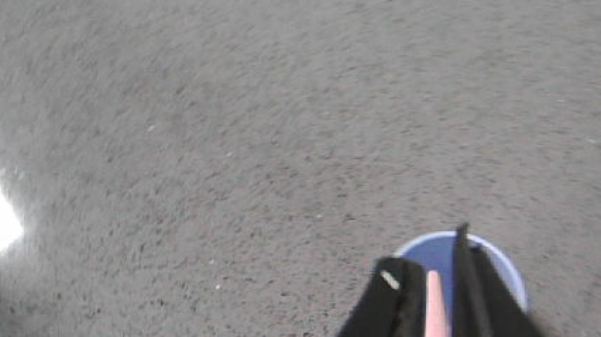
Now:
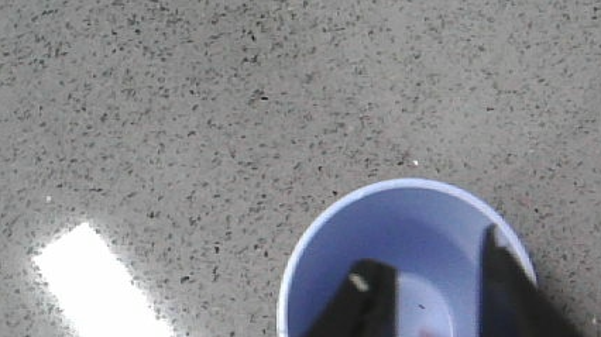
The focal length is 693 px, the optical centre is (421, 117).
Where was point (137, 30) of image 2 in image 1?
[271, 181]
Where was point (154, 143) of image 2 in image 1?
[284, 249]
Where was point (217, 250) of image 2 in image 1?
[326, 315]
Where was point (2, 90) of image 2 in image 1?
[188, 221]
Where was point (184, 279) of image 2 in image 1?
[305, 334]
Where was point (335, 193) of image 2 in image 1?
hidden
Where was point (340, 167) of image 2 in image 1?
hidden
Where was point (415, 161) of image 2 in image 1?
hidden
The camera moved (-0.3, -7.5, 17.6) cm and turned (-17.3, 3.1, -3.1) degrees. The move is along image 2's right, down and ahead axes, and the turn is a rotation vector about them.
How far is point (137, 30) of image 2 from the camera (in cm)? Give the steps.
In image 1: (271, 181)
Lens distortion: small
With the camera's turn undone = (271, 181) rotated by (17.3, -3.1, 3.1) degrees = (230, -41)
Disparity in x = 230 - 137 = 93 px
Pixels from centre = 230 - 421 = -191 px
Depth = (focal length × move right - pixels from centre × move ahead) / disparity = (693 × (-0.3) - (-191) × 17.6) / 93 = (-207.9 - (-3361.6)) / 93 = 3153.7 / 93 = 33.9 cm
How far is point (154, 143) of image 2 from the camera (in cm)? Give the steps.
In image 1: (284, 249)
Lens distortion: small
With the camera's turn undone = (284, 249) rotated by (17.3, -3.1, 3.1) degrees = (245, 30)
Disparity in y = 30 - 143 = -113 px
Pixels from centre = 30 - 117 = -87 px
Depth = (focal length × move down - pixels from centre × move ahead) / disparity = (693 × (-7.5) - (-87) × 17.6) / (-113) = (-5197.5 - (-1531.2)) / (-113) = -3666.3 / (-113) = 32.4 cm
